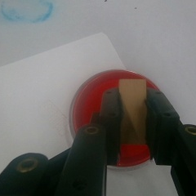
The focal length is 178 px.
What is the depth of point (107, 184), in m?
0.130
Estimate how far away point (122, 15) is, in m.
0.188
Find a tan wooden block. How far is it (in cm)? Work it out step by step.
Pixel: (132, 101)
Edge pixels: (132, 79), (132, 144)
Size in pixels = 144 - 79 = 65 px
Real size ≈ 3.5 cm
Depth = focal length * real size / size in pixels = 178 * 3.5 / 65 = 9.6 cm
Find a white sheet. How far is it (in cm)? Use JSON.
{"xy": [6, 122], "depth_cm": 13.5}
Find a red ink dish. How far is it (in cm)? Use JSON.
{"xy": [85, 99], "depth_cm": 13.7}
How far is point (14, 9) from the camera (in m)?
0.173
